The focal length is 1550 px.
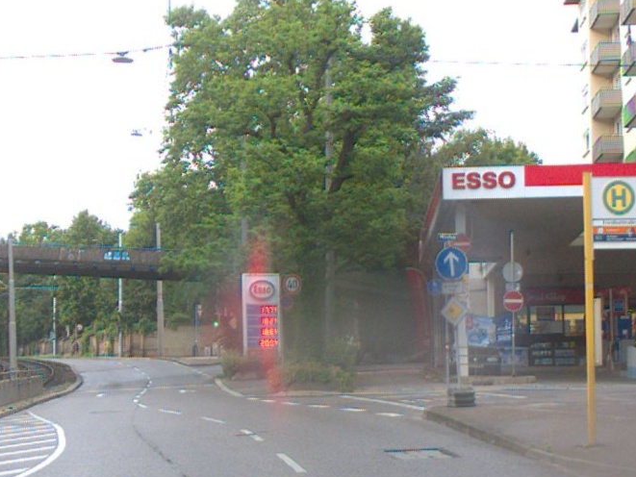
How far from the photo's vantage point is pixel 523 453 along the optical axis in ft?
67.0

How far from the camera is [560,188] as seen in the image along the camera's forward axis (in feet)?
160

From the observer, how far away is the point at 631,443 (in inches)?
779

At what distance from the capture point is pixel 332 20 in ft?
167

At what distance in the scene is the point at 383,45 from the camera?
4810 centimetres

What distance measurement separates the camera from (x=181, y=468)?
19.5m

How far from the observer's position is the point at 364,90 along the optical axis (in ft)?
153

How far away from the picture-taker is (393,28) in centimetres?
4789
